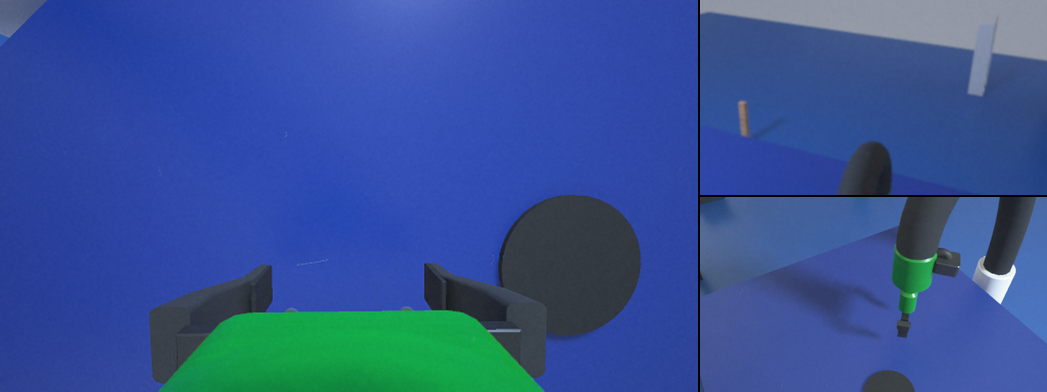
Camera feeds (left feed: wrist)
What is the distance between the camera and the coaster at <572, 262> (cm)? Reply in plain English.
The coaster at <572, 262> appears at a camera distance of 18.4 cm.
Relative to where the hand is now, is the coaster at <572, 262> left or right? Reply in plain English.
Measured against the claw, the coaster at <572, 262> lies right.
